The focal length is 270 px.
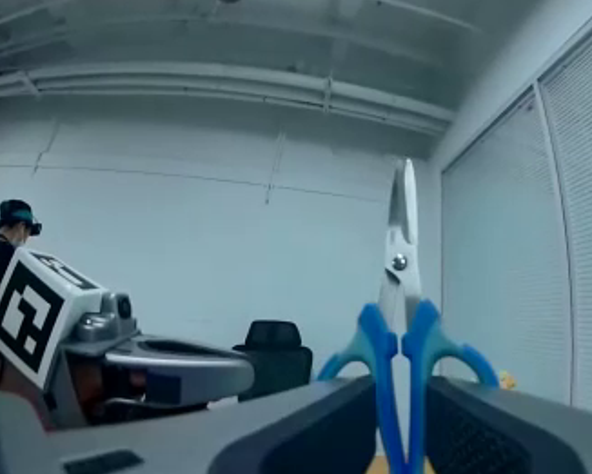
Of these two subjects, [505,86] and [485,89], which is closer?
[505,86]

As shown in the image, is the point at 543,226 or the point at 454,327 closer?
the point at 543,226

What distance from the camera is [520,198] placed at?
99.3 cm

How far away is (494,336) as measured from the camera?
1072mm

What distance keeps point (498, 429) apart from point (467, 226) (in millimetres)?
1748

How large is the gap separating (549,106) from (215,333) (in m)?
2.43

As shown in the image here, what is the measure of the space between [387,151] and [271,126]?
3.419 feet

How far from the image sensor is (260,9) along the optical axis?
2.01 metres

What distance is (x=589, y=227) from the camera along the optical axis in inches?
23.28

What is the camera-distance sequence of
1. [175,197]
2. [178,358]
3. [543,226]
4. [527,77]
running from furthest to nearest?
[175,197] → [527,77] → [543,226] → [178,358]

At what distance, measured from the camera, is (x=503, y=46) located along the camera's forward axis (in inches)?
44.22

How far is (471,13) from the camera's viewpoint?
1493 mm

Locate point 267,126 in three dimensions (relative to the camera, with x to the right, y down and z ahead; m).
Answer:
(-0.276, -0.953, 2.393)

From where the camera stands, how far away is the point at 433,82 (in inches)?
84.98

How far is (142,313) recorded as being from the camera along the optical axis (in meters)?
2.06

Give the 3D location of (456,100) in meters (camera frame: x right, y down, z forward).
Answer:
(1.165, -1.090, 1.737)

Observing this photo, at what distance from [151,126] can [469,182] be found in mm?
2679

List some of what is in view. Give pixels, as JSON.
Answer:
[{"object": "scissors", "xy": [400, 324]}]
